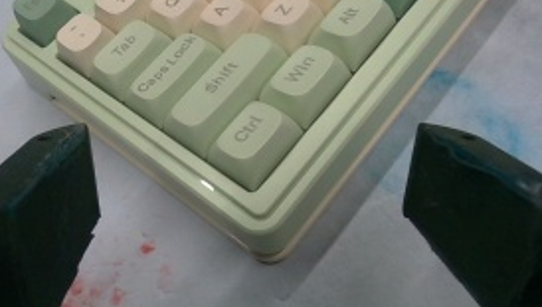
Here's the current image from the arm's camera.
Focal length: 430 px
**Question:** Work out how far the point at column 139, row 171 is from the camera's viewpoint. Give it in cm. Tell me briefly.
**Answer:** The point at column 139, row 171 has a depth from the camera of 15.4 centimetres.

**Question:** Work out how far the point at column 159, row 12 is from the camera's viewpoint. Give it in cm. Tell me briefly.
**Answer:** The point at column 159, row 12 has a depth from the camera of 14.6 centimetres.

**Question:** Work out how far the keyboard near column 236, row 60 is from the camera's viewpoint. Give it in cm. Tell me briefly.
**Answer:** The keyboard near column 236, row 60 has a depth from the camera of 13.0 centimetres.

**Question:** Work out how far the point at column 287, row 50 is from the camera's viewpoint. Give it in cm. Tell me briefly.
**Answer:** The point at column 287, row 50 has a depth from the camera of 13.4 centimetres.

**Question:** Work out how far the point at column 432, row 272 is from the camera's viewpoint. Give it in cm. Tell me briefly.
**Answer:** The point at column 432, row 272 has a depth from the camera of 11.8 centimetres.

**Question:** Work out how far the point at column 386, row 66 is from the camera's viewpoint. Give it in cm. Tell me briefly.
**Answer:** The point at column 386, row 66 has a depth from the camera of 12.9 centimetres.

